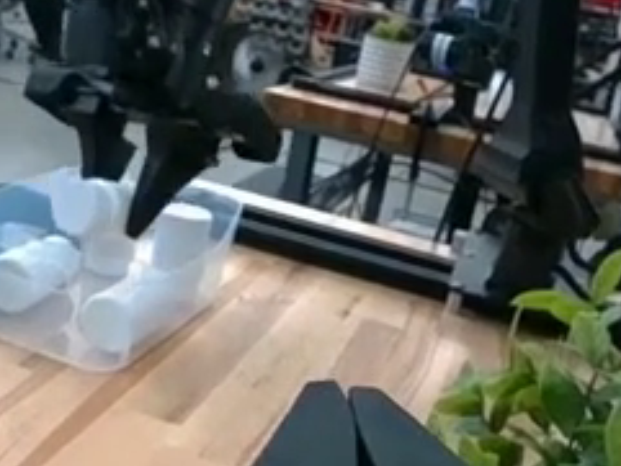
Input: How far does the camera sit from point (483, 173)? In mm, please.
Output: 757 millimeters.
Input: checking depth order, point (297, 299) or point (91, 297) nearer the camera?
Output: Point (91, 297).
Input: Between point (91, 297) and point (570, 408), how far is it? In mm, please.
Output: 331 millimeters.
Input: Point (112, 253) is how far from the camera? In mm, please.
Output: 571 millimeters.
Input: I'm wondering how far point (380, 55) is from point (511, 420). In mm, please.
Output: 2073 millimeters.
Input: From this vantage point, how far off is point (511, 420)? In mm, please.
Output: 350 millimeters.
